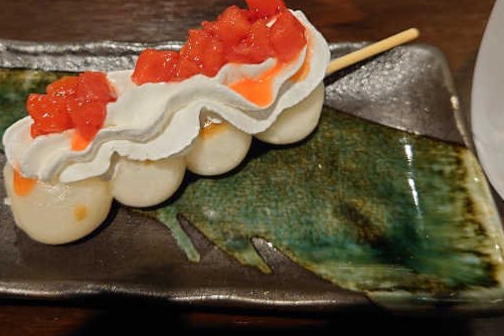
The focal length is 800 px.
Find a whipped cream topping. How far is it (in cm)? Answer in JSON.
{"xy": [166, 115], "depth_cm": 22.6}
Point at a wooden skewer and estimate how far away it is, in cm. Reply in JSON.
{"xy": [372, 50], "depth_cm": 26.8}
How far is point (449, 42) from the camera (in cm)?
30.4
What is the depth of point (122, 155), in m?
0.224
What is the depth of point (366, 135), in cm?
26.0
